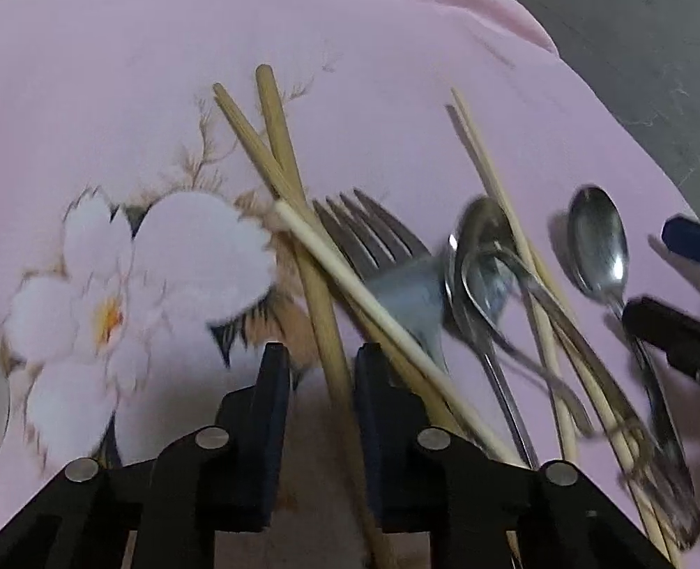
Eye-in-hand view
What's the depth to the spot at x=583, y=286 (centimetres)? 14.5 centimeters
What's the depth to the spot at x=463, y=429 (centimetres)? 11.9 centimeters
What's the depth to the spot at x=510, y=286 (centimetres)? 14.2 centimeters
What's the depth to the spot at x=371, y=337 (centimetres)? 12.9 centimeters
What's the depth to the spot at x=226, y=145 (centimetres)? 15.1 centimeters
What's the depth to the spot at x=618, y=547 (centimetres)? 5.2 centimeters
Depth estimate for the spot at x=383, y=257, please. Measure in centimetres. 13.8 centimeters
